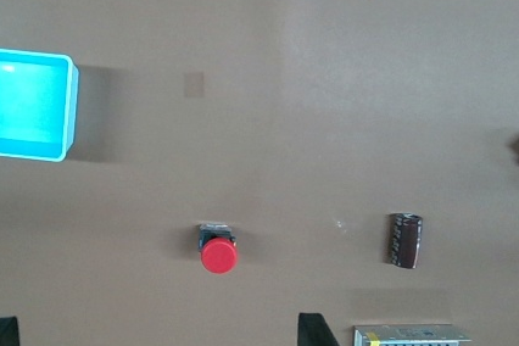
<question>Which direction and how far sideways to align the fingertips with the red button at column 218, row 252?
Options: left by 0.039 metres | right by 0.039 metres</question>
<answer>right by 0.039 metres</answer>
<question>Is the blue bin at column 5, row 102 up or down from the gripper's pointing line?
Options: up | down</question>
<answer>up</answer>
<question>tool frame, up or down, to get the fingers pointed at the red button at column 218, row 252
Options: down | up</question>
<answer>down</answer>
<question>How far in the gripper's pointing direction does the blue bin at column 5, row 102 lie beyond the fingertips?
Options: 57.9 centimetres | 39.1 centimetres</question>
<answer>39.1 centimetres</answer>
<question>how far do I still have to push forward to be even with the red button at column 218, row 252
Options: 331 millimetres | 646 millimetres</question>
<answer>331 millimetres</answer>
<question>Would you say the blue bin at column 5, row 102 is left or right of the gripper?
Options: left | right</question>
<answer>left</answer>
